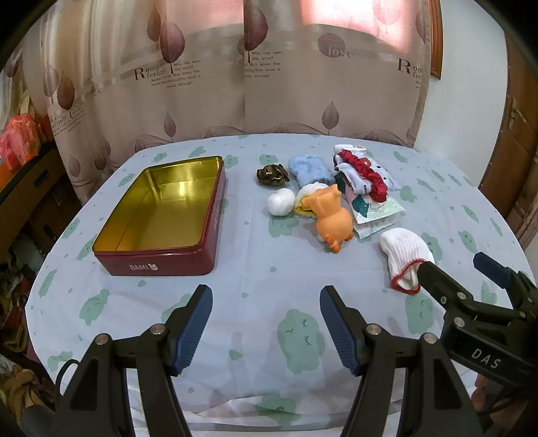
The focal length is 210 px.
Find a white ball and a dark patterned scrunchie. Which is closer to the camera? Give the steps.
White ball: pixel (281, 206), depth ≈ 29.9 cm
Dark patterned scrunchie: pixel (271, 175), depth ≈ 36.9 cm
Comparison: 29.9 < 36.9
Closer to the camera: white ball
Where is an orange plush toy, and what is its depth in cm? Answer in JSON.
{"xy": [333, 219], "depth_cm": 24.7}
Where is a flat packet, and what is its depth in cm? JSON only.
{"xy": [377, 212], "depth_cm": 27.6}
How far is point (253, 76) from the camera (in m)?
0.43
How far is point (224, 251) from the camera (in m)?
0.27
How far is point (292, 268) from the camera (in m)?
0.25
